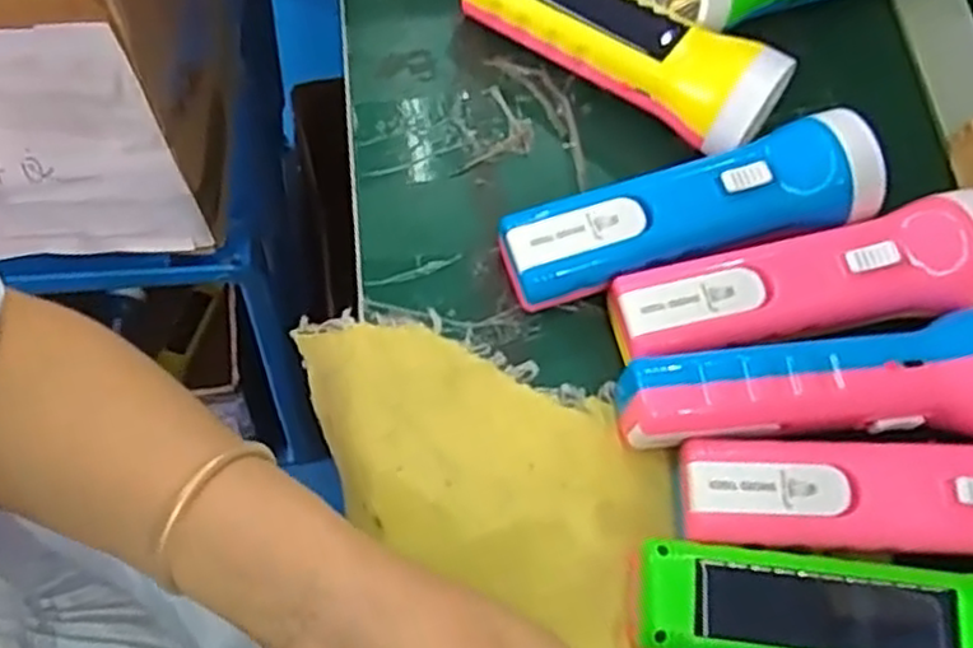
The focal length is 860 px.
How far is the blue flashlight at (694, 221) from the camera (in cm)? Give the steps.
Opposite edges: (502, 260), (884, 154)
Real size: about 17.8 cm
Size in pixels = sqrt((884 - 502)^2 + (260 - 154)^2) = 396 px
Depth = focal length * real size / size in pixels = 860 * 17.8 / 396 = 38.7 cm
